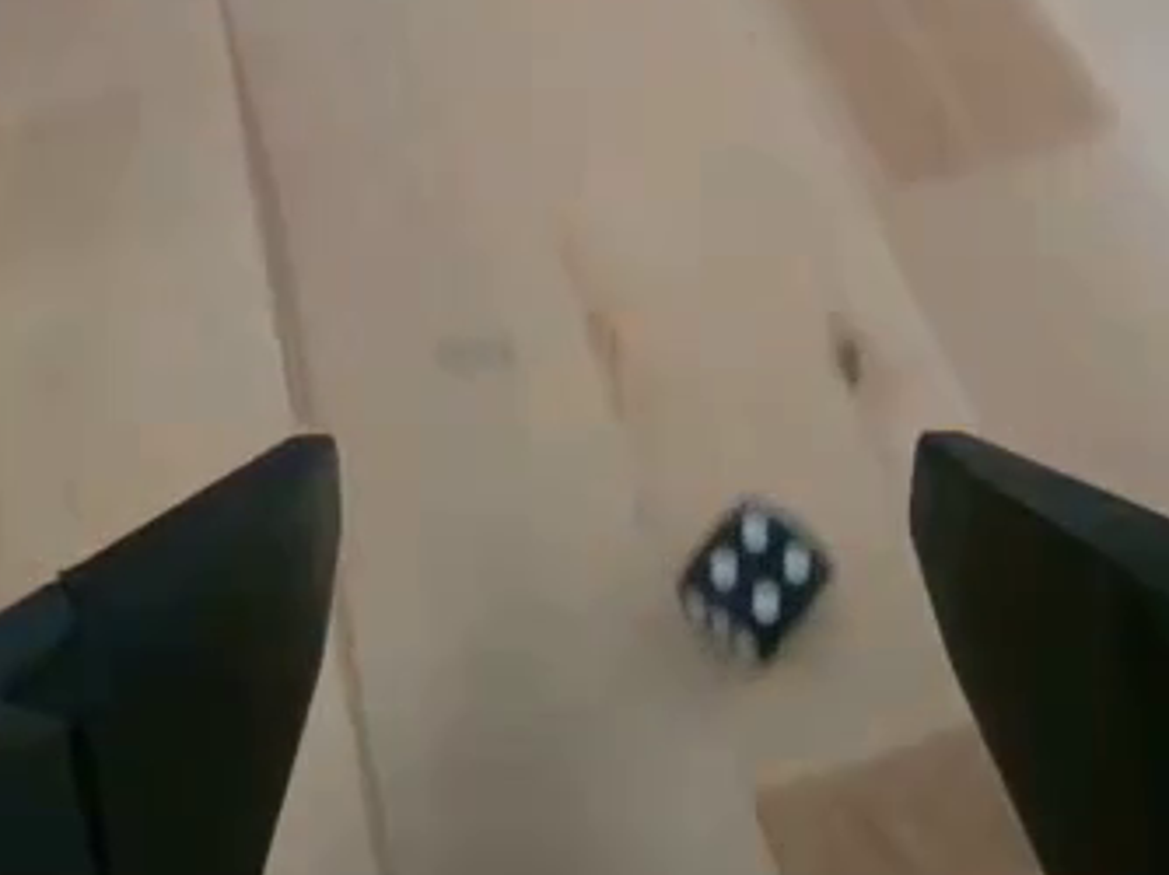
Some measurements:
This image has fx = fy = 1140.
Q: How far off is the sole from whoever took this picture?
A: I'd need a view that shows the sole, and this one doesn't.
